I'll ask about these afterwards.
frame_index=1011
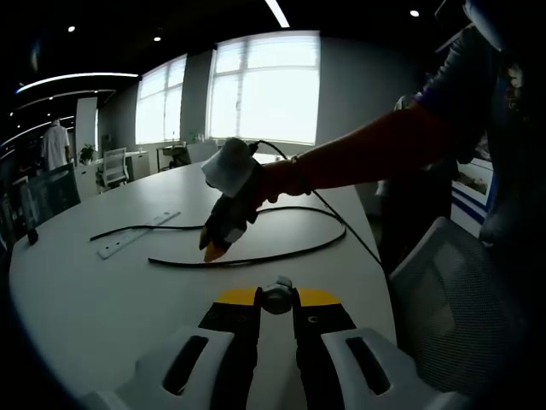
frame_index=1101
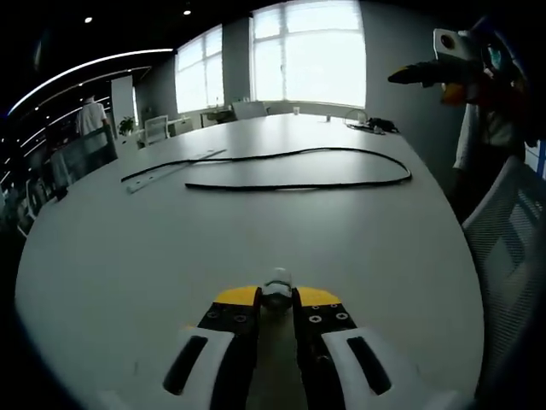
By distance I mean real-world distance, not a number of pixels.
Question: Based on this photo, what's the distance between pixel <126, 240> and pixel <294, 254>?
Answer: 212mm

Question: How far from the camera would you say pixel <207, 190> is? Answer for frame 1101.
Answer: 283mm

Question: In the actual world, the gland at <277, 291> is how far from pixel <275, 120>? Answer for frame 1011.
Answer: 2598mm

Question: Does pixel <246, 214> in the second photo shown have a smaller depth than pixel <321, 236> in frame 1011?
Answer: yes

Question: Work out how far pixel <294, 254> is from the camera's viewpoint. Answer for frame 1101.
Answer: 168mm

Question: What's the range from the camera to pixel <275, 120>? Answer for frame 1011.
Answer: 2373mm

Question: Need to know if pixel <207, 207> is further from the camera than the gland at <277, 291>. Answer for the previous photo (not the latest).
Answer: yes

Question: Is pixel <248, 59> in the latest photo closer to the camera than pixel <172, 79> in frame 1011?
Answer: yes

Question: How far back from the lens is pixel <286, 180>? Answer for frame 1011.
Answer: 262mm

